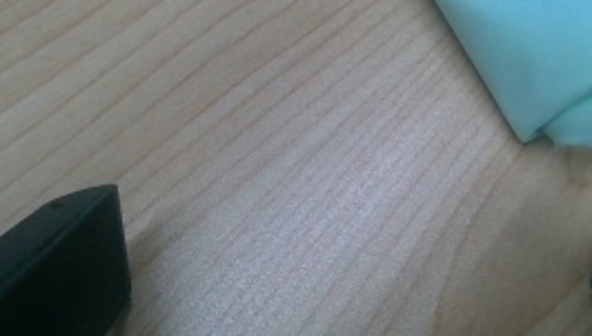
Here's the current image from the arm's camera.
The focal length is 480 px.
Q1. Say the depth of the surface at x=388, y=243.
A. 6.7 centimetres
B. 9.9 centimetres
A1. B

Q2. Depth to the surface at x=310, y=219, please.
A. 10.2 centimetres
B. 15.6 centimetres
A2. A

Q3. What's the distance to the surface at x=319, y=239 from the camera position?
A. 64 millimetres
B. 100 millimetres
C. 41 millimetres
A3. B

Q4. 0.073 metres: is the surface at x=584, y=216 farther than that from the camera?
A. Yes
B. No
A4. A

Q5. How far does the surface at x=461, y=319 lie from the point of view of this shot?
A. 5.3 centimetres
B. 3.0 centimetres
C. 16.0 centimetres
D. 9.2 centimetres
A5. D

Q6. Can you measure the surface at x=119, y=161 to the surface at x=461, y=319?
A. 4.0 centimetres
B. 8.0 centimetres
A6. B

